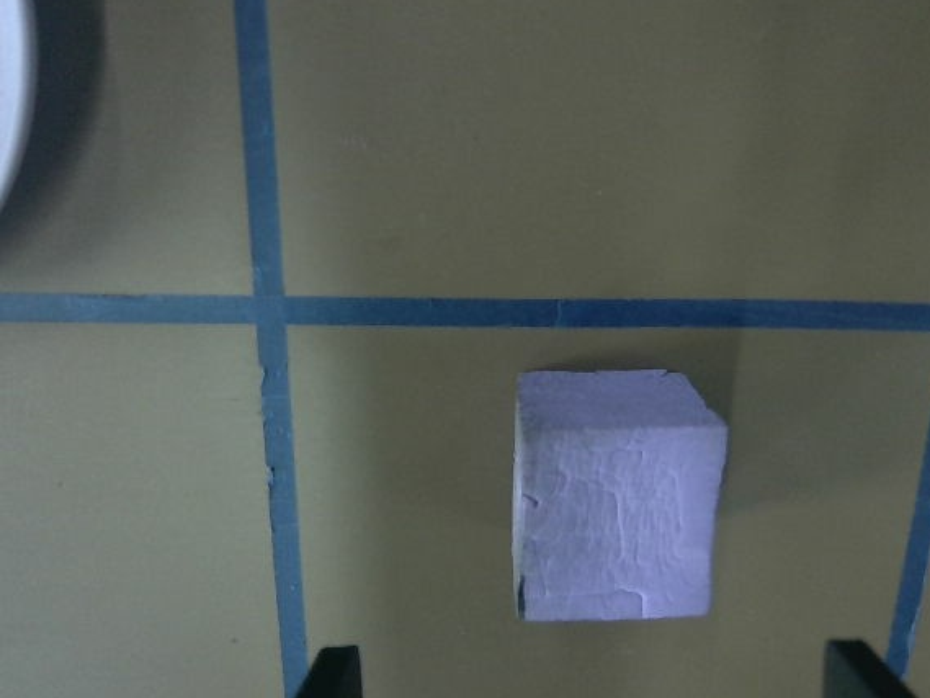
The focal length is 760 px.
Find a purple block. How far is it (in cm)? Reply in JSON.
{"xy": [618, 496], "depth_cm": 21.5}
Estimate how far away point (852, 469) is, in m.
0.28
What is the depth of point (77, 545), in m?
0.28
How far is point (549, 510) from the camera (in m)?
0.21
